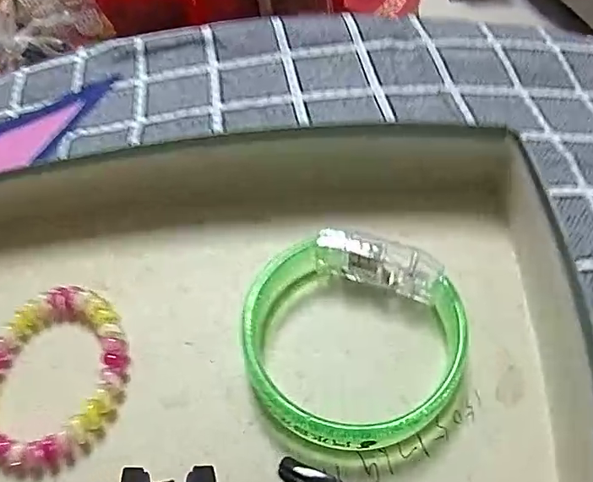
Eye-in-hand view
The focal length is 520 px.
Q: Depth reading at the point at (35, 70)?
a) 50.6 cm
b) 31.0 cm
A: b) 31.0 cm
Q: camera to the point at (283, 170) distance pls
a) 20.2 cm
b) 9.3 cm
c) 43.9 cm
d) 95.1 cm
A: a) 20.2 cm
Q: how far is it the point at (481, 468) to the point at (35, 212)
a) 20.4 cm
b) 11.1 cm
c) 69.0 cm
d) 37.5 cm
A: a) 20.4 cm
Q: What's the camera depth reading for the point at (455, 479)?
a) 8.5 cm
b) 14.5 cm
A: b) 14.5 cm
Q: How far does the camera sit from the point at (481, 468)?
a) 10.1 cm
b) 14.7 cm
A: b) 14.7 cm
